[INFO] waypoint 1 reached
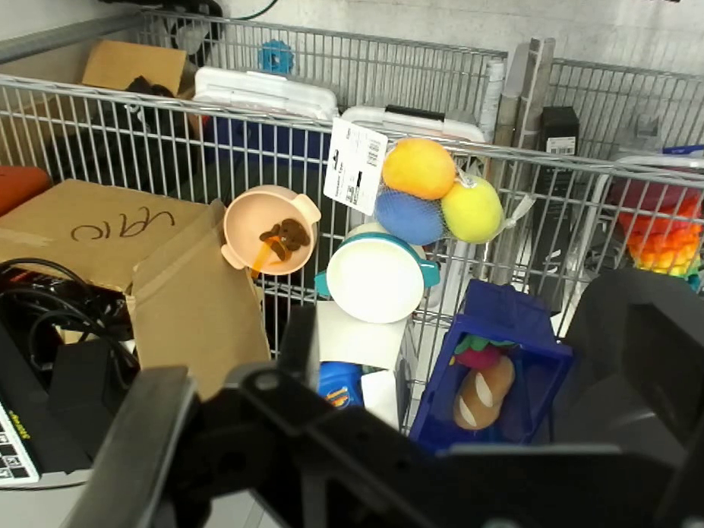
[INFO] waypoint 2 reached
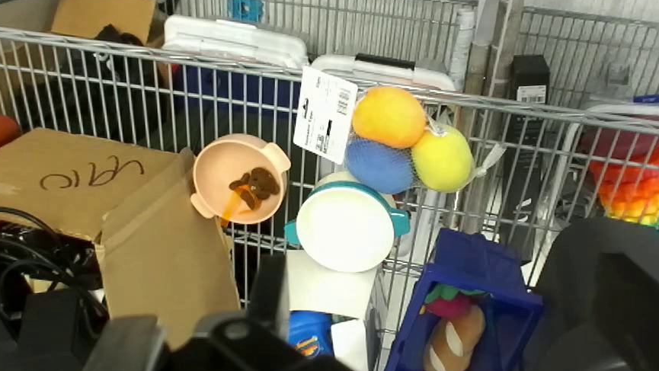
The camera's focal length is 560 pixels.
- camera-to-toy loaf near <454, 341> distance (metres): 0.653
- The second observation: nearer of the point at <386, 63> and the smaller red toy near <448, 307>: smaller red toy near <448, 307>
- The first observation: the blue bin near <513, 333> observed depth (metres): 0.610
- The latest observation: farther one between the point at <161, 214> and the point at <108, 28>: point at <108, 28>
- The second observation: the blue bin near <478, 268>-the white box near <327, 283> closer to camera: blue bin
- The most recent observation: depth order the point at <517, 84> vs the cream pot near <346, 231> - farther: point at <517, 84>
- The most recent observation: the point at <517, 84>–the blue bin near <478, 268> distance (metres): 0.558
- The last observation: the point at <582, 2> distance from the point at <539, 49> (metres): 0.136
